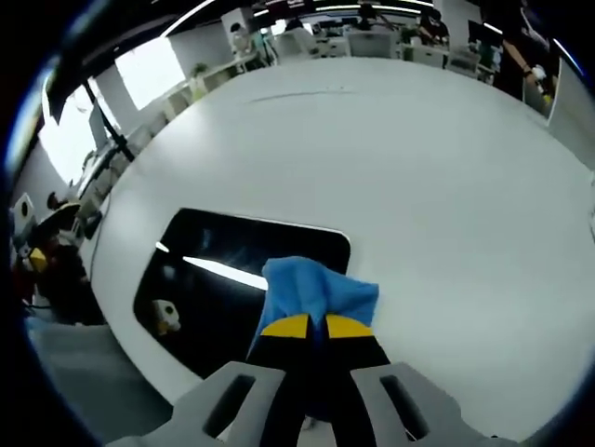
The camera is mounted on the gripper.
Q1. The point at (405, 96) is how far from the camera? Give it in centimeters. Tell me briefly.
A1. The point at (405, 96) sits about 31.1 cm away.

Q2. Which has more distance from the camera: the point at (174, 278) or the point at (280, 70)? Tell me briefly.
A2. I'd go with the point at (280, 70).

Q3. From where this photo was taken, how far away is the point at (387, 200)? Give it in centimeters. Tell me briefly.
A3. About 17.5 cm from the camera.

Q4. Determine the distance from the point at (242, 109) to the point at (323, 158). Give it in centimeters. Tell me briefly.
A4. ~32.7 cm

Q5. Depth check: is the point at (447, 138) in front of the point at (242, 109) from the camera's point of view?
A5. yes

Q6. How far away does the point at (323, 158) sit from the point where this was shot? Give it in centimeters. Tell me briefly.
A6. About 22.5 cm.

